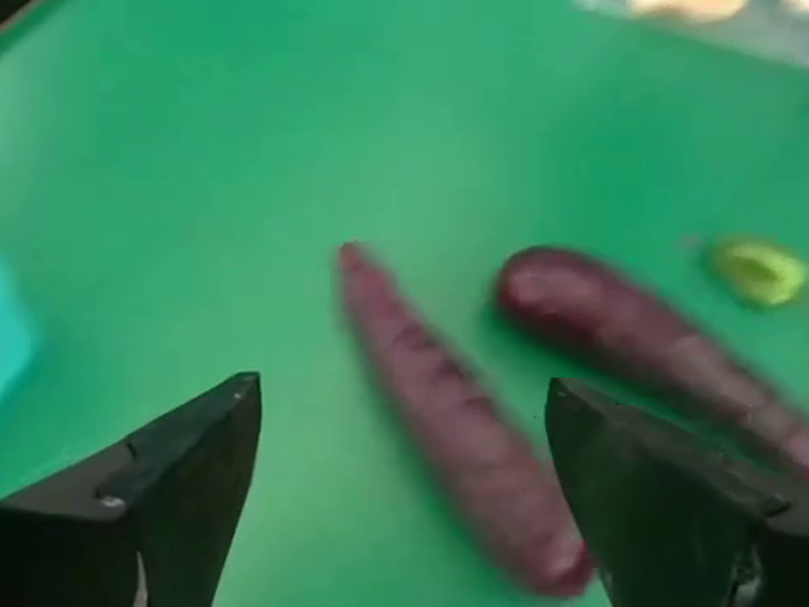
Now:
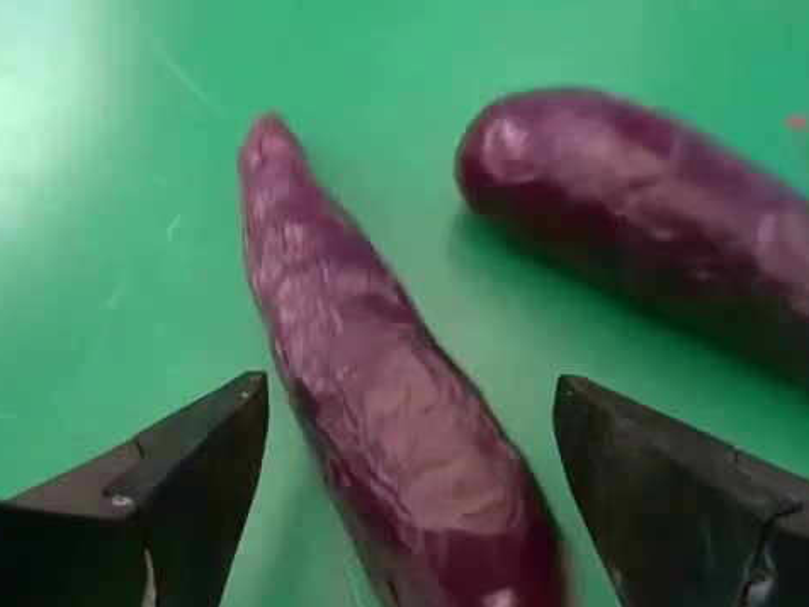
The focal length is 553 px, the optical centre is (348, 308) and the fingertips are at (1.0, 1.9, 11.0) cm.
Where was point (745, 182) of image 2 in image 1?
[673, 321]
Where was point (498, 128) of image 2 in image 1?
[524, 272]
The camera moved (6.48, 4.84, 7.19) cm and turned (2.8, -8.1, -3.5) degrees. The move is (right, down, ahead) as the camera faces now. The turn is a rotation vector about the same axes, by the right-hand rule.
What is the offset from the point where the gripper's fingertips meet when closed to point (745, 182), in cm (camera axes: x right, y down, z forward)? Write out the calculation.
In image 1: (673, 321)
Lens distortion: small
With the camera's turn undone = (673, 321) rotated by (-2.8, 8.1, 3.5) degrees = (787, 375)
Disparity in y = 375 - 182 = 193 px
Pixels from centre = 375 - 308 = 67 px
Depth = (focal length * move down - pixels from centre * move ahead) / disparity = (553 * 4.84 - 67 * 7.19) / 193 = (2676.52 - 481.73) / 193 = 2194.79 / 193 = 11.4 cm
Right of the camera = (x - centre x) * depth / focal length = (745 - 348) * 11.4 / 553 = 8.2 cm
Down from the camera = (y - centre y) * depth / focal length = (182 - 308) * 11.4 / 553 = -2.6 cm
From the fingertips = (right, down, depth) - fingertips = (8.2, -2.6, 11.4) - (1.0, 1.9, 11.0) = (7.2, -4.5, 0.4) cm
Between the fingers? no
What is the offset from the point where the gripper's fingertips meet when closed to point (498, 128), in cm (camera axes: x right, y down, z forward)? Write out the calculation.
In image 1: (524, 272)
Lens distortion: small
With the camera's turn undone = (524, 272) rotated by (-2.8, 8.1, 3.5) degrees = (616, 312)
Disparity in y = 312 - 128 = 184 px
Pixels from centre = 312 - 308 = 4 px
Depth = (focal length * move down - pixels from centre * move ahead) / disparity = (553 * 4.84 - 4 * 7.19) / 184 = (2676.52 - 28.76) / 184 = 2647.76 / 184 = 14.4 cm
Right of the camera = (x - centre x) * depth / focal length = (498 - 348) * 14.4 / 553 = 3.9 cm
Down from the camera = (y - centre y) * depth / focal length = (128 - 308) * 14.4 / 553 = -4.7 cm
From the fingertips = (right, down, depth) - fingertips = (3.9, -4.7, 14.4) - (1.0, 1.9, 11.0) = (2.9, -6.6, 3.4) cm
Between the fingers? no
